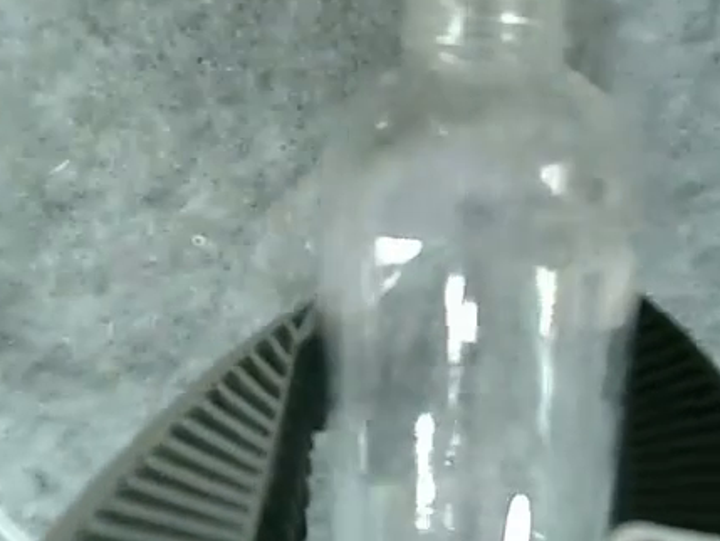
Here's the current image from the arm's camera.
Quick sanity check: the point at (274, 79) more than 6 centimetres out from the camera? yes
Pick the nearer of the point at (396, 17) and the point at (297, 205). point at (396, 17)
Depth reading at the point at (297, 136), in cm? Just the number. 13.5
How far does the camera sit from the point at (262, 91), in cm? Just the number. 13.1
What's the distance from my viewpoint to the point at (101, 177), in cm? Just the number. 14.4
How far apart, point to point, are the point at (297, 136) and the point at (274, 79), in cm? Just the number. 1.1
